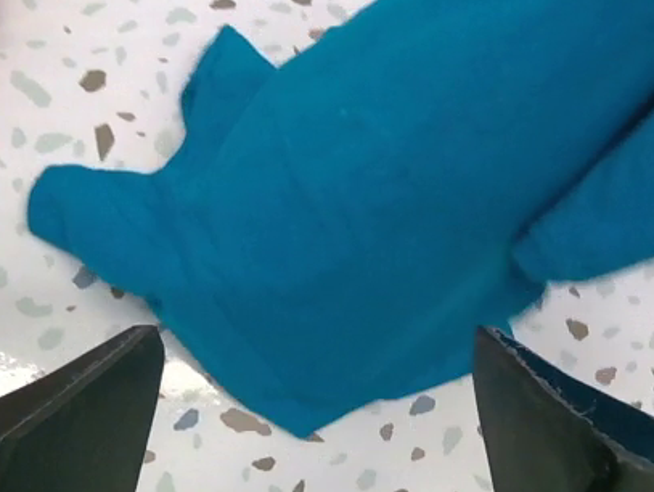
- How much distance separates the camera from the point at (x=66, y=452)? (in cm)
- 9.9 cm.
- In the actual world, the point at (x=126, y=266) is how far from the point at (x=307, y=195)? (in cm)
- 12.6 cm.
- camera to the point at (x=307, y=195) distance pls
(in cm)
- 31.1 cm.
